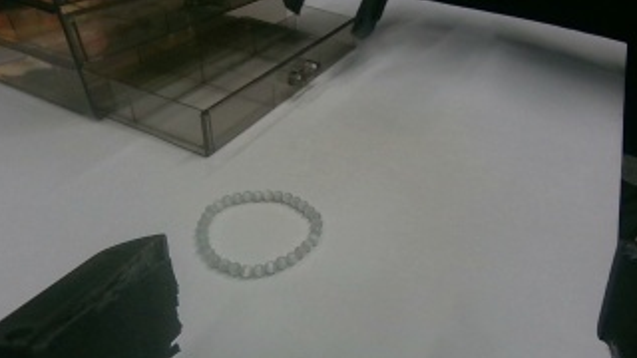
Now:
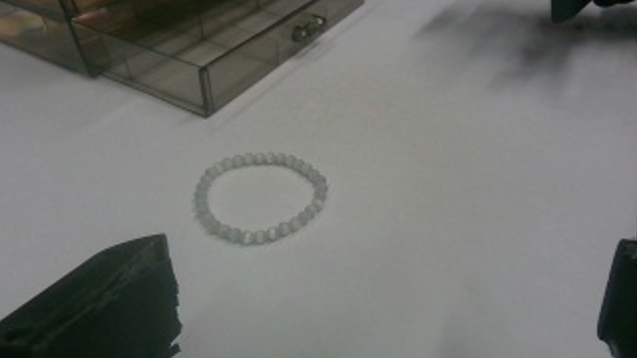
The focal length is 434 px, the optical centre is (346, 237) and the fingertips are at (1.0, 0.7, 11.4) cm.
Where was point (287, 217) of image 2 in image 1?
[284, 252]
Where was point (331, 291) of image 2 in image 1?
[327, 321]
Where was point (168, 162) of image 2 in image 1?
[170, 199]
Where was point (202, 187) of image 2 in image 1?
[202, 224]
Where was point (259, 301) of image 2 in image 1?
[258, 330]
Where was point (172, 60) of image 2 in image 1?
[174, 104]
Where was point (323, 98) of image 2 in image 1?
[317, 138]
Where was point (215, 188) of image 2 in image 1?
[215, 224]
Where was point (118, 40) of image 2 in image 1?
[123, 85]
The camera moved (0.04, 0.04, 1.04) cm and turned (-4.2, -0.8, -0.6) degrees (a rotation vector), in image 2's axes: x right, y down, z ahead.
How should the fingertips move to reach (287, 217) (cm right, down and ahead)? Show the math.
In image 1: (284, 252)
Lens distortion: small
Corrected for the turn = (284, 252) rotated by (4.2, 0.8, 0.6) degrees = (290, 220)
Parallax in x = 290 − 287 = 3 px, too small to triangulate
Depth ≈ 20.8 cm
Right of the camera = (x − centre x) × depth ÷ focal length = (287 − 346) × 20.8 ÷ 434 = -2.8 cm
Down from the camera = (y − centre y) × depth ÷ focal length = (217 − 237) × 20.8 ÷ 434 = -1.0 cm
From the fingertips = (right, down, depth) − fingertips = (-2.8, -1.0, 20.8) − (1.0, 0.7, 11.4) = (-3.8, -1.7, 9.4) cm
Between the fingers? no
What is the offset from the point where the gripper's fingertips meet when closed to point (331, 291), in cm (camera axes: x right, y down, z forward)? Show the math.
In image 1: (327, 321)
Lens distortion: small
Corrected for the turn = (327, 321) rotated by (4.2, 0.8, 0.6) degrees = (333, 288)
Parallax in y = 288 − 291 = -3 px, too small to triangulate
Depth ≈ 18.1 cm
Right of the camera = (x − centre x) × depth ÷ focal length = (331 − 346) × 18.1 ÷ 434 = -0.6 cm
Down from the camera = (y − centre y) × depth ÷ focal length = (291 − 237) × 18.1 ÷ 434 = 2.3 cm
From the fingertips = (right, down, depth) − fingertips = (-0.6, 2.3, 18.1) − (1.0, 0.7, 11.4) = (-1.6, 1.6, 6.7) cm
Between the fingers? no
